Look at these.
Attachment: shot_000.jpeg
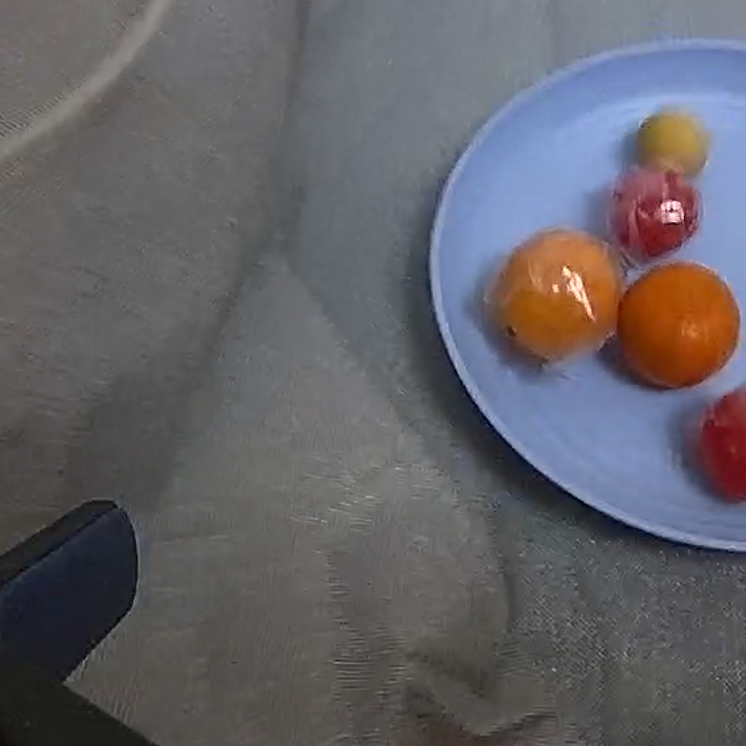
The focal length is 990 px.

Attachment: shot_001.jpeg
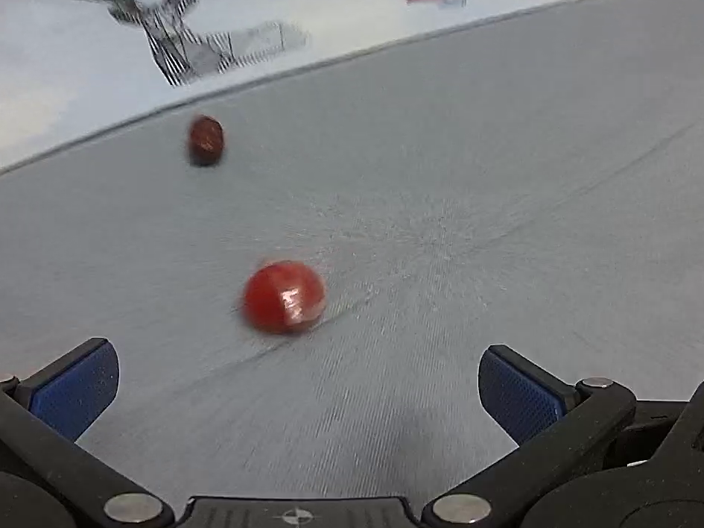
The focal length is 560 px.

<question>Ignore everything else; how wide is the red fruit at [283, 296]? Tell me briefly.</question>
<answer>The estimated width of the red fruit at [283, 296] is 3.4 centimetres.</answer>
